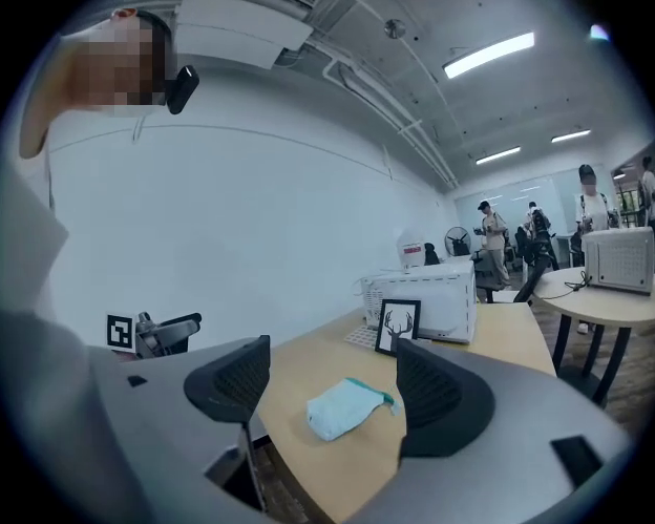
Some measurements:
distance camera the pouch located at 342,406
It's roughly 299 millimetres from the lens.
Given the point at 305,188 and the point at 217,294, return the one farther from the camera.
That's the point at 305,188.
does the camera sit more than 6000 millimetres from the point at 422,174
no
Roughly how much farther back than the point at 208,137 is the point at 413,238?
Approximately 984 millimetres.
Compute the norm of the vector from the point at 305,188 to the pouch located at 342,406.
Just about 1217 millimetres.
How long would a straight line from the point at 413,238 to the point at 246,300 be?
roughly 1742 millimetres
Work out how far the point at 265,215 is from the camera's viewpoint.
About 904 millimetres.
